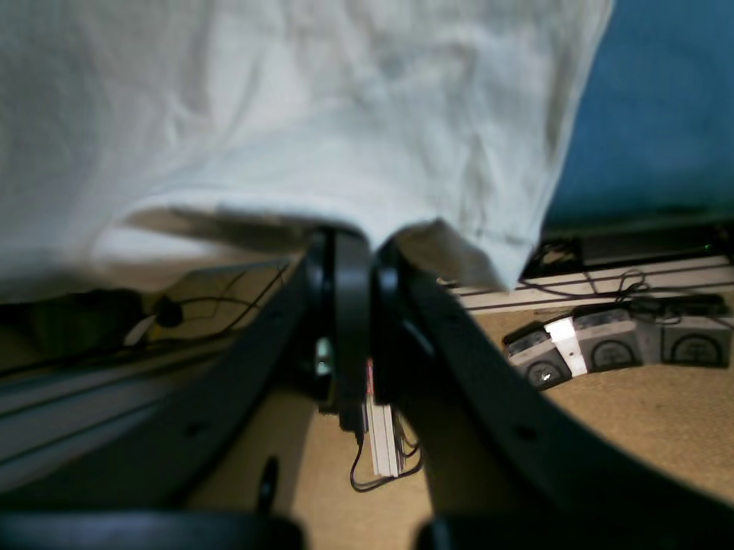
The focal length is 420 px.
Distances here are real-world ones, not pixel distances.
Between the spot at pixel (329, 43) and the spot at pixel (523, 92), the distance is 8.4cm.
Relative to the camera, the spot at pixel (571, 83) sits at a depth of 15.4cm.
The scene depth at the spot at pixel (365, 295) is 9.3cm.
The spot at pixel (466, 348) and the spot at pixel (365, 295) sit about 2.8cm from each other.
